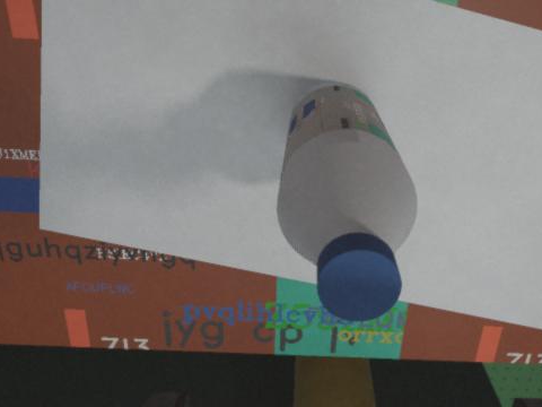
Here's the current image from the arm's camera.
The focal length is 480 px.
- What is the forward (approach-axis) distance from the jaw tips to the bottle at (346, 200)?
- I'd say 8.2 centimetres.
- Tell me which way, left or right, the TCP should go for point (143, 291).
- For point (143, 291), it's left.
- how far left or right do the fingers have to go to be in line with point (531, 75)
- Roughly 14.5 centimetres right.
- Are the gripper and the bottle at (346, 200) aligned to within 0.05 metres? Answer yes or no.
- Yes
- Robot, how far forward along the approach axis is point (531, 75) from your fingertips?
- Point (531, 75) is 26.3 centimetres ahead.
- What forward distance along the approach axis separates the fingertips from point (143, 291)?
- 25.5 centimetres from the fingertips.
